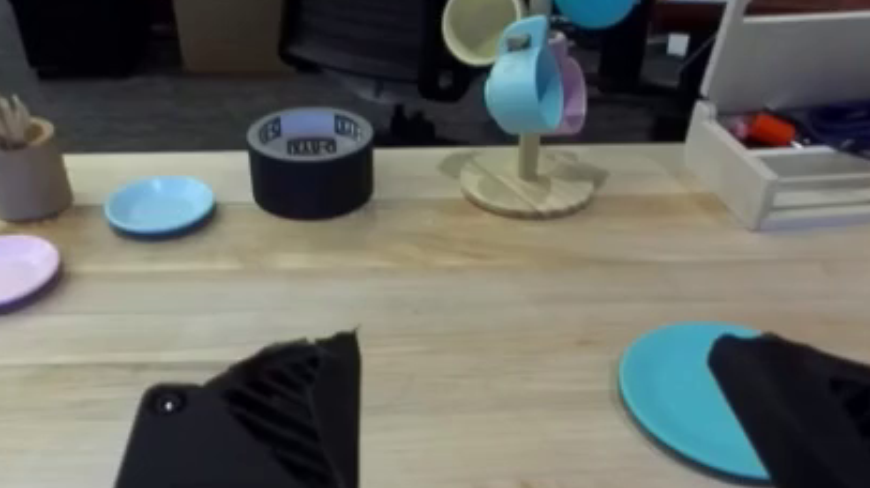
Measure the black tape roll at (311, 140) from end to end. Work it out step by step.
Actual span: about 8.7 cm
Edge pixels: (251, 163), (371, 163)
Apparent span = 371 - 251 = 120 px
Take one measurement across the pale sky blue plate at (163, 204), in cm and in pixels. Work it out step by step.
Actual span: about 7.9 cm
Edge pixels: (106, 206), (213, 206)
Apparent span = 213 - 106 = 107 px
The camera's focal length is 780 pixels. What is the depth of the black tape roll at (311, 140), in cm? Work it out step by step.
Depth = focal length * actual span / apparent span = 780 * 8.7 / 120 = 56.5 cm
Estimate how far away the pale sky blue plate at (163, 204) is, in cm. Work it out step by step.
Depth = focal length * actual span / apparent span = 780 * 7.9 / 107 = 57.6 cm
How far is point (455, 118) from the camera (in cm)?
223.7
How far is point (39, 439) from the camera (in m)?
0.400
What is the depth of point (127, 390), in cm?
42.9
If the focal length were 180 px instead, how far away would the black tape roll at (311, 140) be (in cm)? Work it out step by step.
Depth = focal length * actual span / apparent span = 180 * 8.7 / 120 = 13.0 cm
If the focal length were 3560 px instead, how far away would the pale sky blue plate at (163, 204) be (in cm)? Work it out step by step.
Depth = focal length * actual span / apparent span = 3560 * 7.9 / 107 = 262.8 cm
